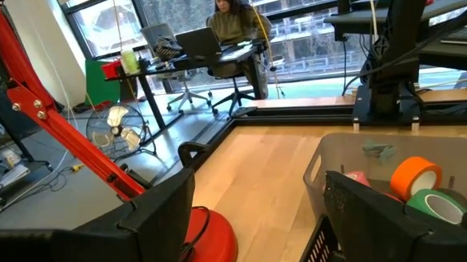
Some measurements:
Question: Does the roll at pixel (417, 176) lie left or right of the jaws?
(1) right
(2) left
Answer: (1)

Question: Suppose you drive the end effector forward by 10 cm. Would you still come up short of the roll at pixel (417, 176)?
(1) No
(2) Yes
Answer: (2)

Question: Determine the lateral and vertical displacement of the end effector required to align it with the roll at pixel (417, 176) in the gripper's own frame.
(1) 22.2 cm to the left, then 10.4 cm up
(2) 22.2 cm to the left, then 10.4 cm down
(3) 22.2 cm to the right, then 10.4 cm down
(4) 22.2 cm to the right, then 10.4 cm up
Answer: (3)

